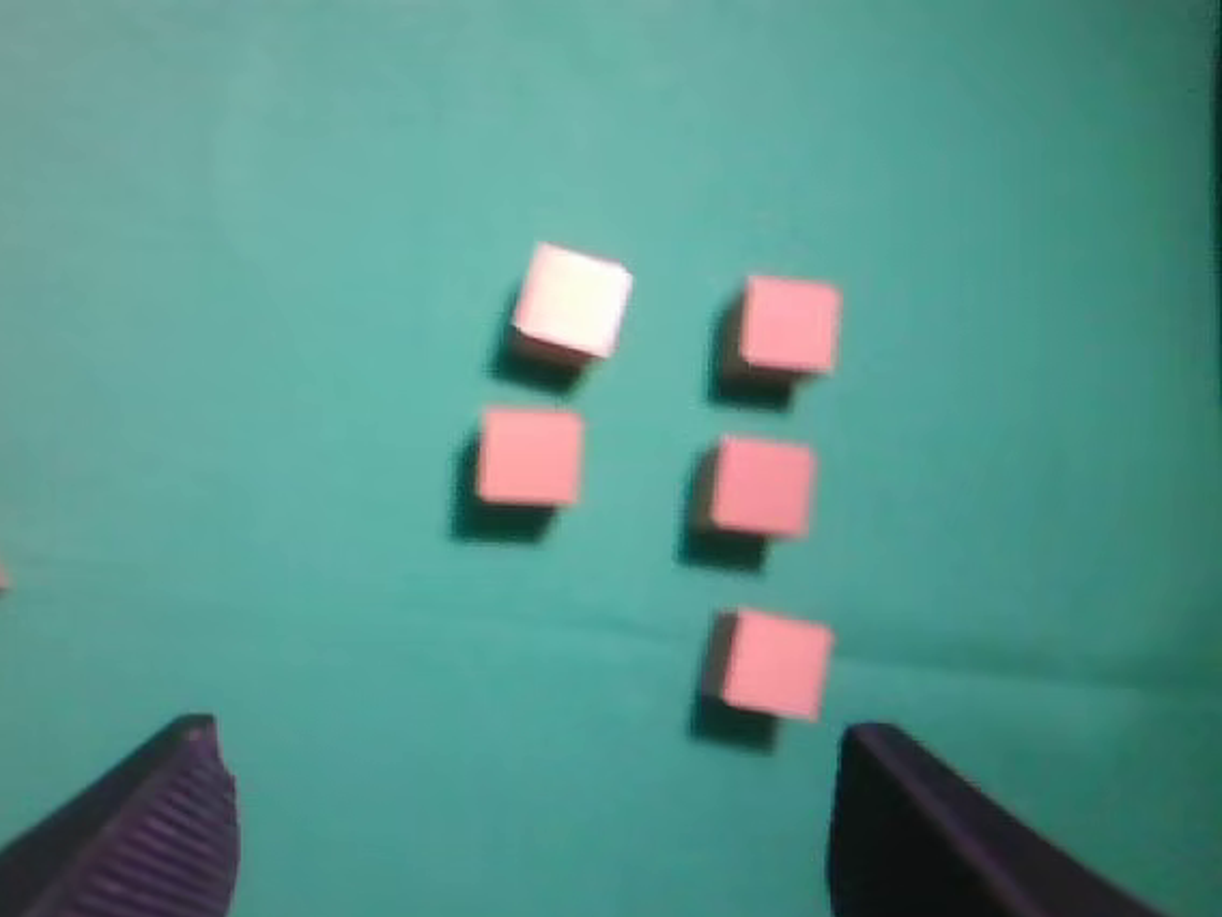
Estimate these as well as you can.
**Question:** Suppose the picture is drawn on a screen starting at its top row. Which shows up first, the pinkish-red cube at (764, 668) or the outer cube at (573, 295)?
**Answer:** The outer cube.

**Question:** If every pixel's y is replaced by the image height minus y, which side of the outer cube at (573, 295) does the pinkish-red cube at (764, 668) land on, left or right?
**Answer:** Right.

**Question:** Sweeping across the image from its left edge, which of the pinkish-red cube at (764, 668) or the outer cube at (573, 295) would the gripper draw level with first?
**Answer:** The outer cube.

